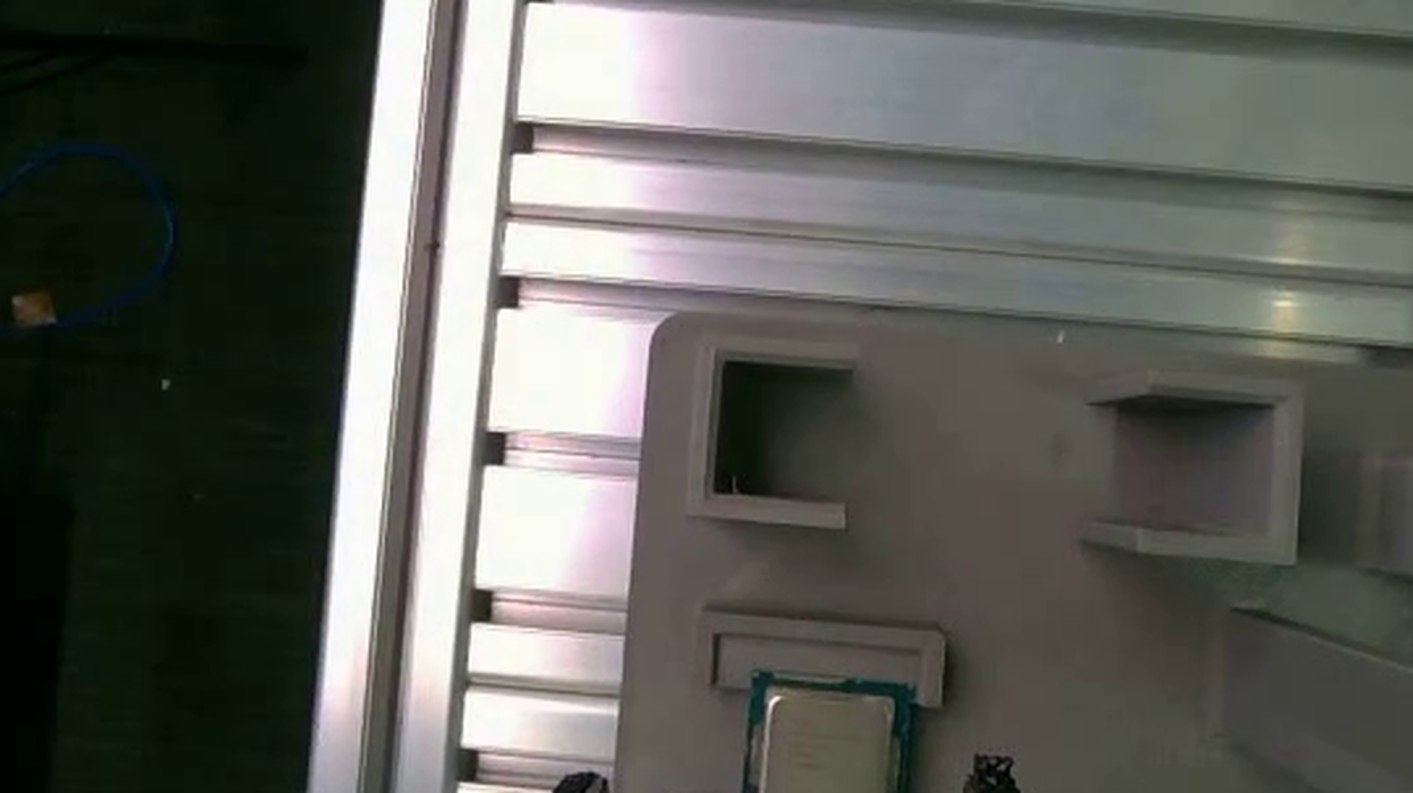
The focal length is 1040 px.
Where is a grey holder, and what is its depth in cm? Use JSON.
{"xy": [1207, 443], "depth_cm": 24.3}
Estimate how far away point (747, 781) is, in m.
0.24
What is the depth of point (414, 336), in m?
0.27
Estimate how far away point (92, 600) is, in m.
1.13
